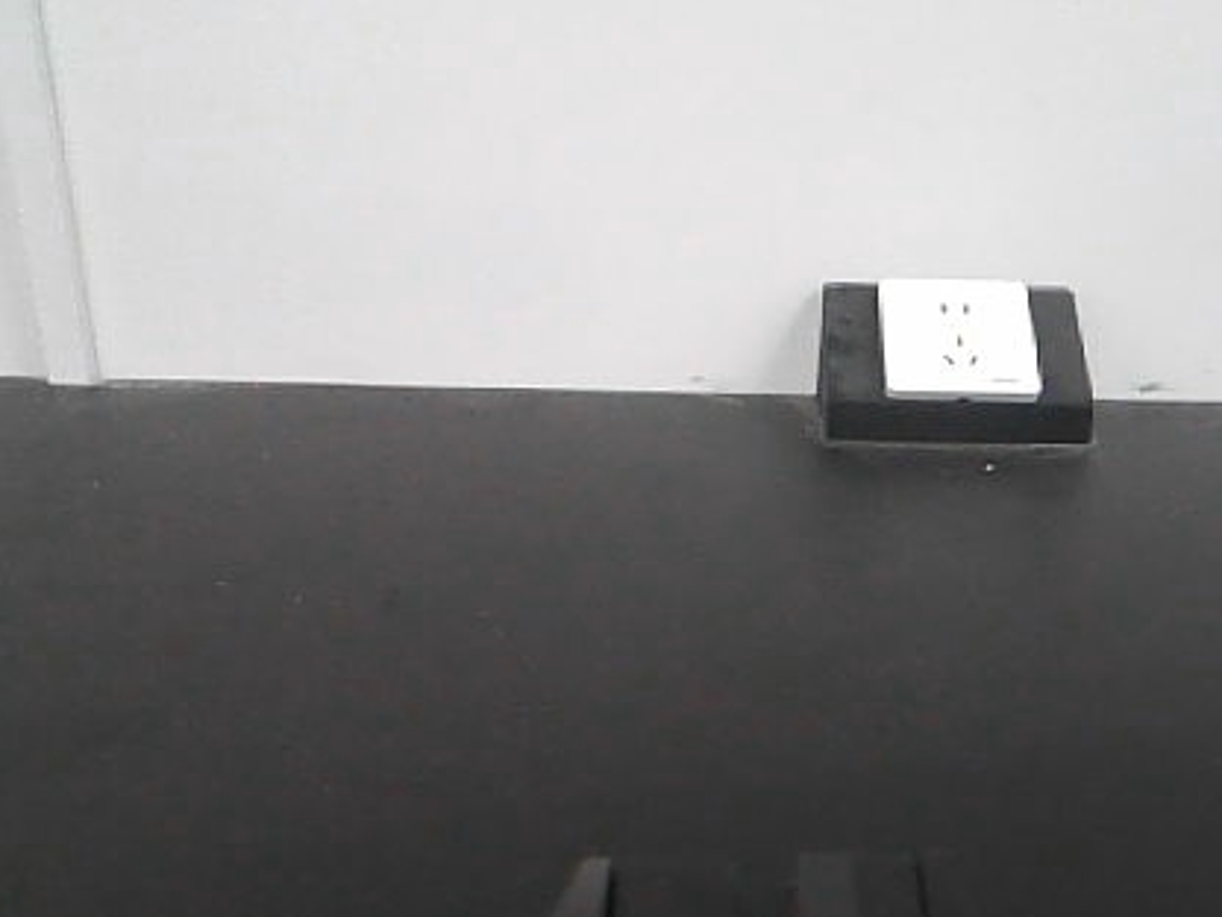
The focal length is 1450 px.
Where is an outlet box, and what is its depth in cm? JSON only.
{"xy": [959, 333], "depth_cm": 80.5}
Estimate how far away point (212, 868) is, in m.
0.422
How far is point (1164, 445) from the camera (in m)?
0.796
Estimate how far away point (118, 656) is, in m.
0.540
